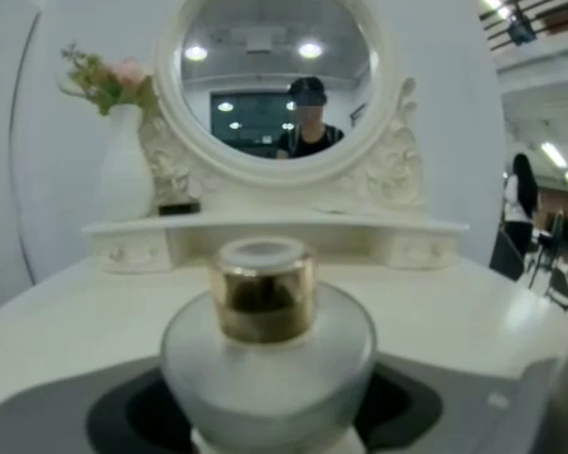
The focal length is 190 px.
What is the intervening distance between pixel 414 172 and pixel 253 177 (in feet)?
1.17

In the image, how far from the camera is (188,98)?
1.136 ft

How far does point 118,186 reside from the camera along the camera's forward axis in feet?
0.82

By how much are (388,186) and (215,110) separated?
401 mm

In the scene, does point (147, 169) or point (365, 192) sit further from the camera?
point (365, 192)

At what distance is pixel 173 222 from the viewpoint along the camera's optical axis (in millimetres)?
267

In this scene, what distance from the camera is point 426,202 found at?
0.41m

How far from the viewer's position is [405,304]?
0.691 ft

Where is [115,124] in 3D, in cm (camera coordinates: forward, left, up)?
(24.6, 28.3, 19.1)

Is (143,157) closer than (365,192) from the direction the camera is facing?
Yes

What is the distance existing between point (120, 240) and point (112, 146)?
16.3cm

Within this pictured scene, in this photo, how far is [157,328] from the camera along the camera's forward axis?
6.07 inches

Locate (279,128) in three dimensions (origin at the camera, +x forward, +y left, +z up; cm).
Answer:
(39.4, 0.7, 21.3)

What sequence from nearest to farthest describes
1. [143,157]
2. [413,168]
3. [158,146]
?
1. [143,157]
2. [158,146]
3. [413,168]

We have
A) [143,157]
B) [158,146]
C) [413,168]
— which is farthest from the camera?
[413,168]

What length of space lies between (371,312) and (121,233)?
380 millimetres

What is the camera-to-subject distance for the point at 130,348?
0.12 meters

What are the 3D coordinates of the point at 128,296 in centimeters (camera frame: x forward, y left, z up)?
(20.2, 21.5, -9.1)

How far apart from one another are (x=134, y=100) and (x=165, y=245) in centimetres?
26.7

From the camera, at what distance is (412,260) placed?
1.016ft

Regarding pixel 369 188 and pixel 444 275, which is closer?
pixel 444 275

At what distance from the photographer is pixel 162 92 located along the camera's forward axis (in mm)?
308

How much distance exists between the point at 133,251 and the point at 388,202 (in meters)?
0.50
